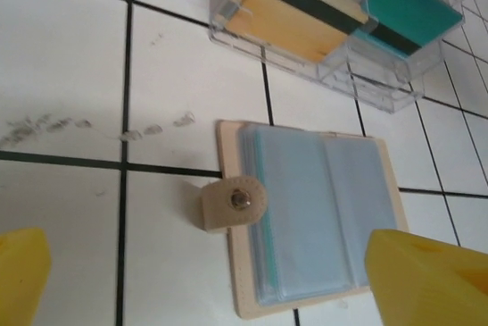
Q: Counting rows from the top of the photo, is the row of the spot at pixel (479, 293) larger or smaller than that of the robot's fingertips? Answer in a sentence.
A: The row number is larger for the spot at pixel (479, 293).
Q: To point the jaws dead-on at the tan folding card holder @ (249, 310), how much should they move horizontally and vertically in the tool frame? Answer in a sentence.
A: To line the gripper up with the tan folding card holder @ (249, 310) in its own frame, it should move 2.2 cm to the right and 9.2 cm down.
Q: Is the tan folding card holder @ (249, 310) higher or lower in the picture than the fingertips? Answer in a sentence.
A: The tan folding card holder @ (249, 310) is lower in the picture.
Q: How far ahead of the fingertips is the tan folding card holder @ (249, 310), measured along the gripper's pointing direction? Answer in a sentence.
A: Moving straight along its axis, the tool tip reaches the level of the tan folding card holder @ (249, 310) after 4.5 cm.
